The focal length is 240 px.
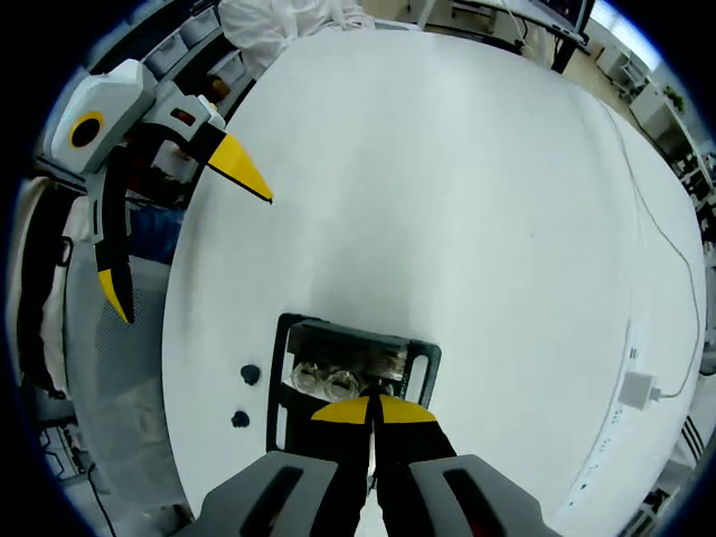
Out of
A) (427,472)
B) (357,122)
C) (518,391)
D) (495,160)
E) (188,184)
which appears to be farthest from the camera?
(188,184)

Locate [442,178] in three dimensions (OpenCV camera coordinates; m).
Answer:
(0.066, -0.098, 0.193)

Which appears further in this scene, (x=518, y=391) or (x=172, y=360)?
(x=172, y=360)

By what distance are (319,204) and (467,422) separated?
235 millimetres

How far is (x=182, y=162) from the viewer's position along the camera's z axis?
0.980m

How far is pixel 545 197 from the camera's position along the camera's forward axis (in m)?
0.180

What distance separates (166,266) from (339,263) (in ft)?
0.786

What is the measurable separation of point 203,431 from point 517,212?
420mm

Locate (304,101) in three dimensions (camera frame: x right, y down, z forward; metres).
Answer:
(-0.081, -0.232, 0.223)

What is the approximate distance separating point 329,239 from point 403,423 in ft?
0.516

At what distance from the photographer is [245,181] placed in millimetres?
108

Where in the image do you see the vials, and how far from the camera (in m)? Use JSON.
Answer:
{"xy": [337, 377], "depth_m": 0.138}

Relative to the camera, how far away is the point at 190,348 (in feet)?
0.675

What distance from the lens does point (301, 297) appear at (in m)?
0.196

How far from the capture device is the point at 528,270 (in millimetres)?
177

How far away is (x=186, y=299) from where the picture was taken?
21.2 cm

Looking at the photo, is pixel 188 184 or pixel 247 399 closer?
pixel 247 399

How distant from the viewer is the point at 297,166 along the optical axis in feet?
0.693
